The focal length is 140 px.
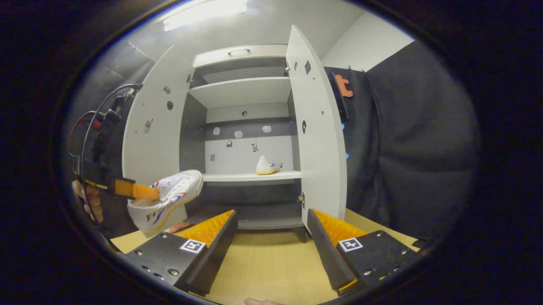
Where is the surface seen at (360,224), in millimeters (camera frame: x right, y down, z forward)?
(469, 414, 519)

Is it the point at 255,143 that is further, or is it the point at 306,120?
the point at 255,143

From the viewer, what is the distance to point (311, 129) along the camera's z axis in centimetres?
32.2

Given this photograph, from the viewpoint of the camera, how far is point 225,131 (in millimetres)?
752

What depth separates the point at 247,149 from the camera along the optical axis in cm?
75.1

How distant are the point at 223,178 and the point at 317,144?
0.35m

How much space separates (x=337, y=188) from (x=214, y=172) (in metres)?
0.70

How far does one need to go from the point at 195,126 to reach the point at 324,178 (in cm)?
65.4

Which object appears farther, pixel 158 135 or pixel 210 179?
pixel 210 179

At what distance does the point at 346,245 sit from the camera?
61 millimetres

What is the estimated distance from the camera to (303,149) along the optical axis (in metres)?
0.40

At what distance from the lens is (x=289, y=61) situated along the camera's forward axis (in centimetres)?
44.3

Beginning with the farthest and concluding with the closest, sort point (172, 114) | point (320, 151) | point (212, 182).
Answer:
point (212, 182) → point (172, 114) → point (320, 151)

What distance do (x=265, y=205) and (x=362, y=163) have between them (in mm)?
793

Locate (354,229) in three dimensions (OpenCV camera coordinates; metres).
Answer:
(0.071, 0.073, 0.085)

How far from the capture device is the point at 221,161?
747 millimetres

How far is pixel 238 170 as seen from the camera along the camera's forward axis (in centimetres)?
74.5

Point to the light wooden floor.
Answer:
(267, 267)
